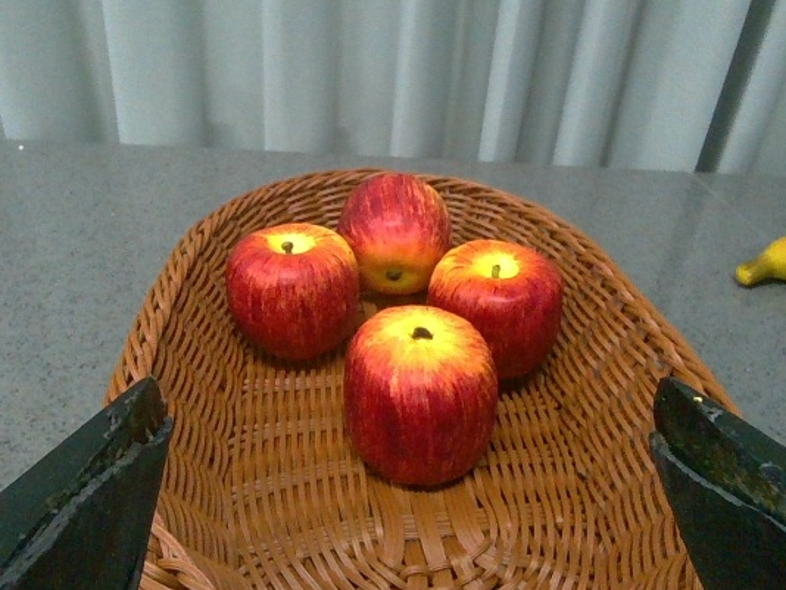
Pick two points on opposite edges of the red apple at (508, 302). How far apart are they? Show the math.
Actual span ≈ 6.8 cm
Endpoints: (457, 247), (550, 347)
Apparent span = √((550 - 457)² + (347 - 247)²) = 137 px
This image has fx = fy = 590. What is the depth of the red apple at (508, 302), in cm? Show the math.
Depth = focal length · actual span / apparent span = 590 · 6.8 / 137 = 29.3 cm
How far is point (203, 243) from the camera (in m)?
0.33
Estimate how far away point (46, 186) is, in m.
0.55
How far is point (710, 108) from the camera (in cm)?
61.1
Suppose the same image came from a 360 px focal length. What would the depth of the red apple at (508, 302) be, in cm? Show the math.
Depth = focal length · actual span / apparent span = 360 · 6.8 / 137 = 17.9 cm
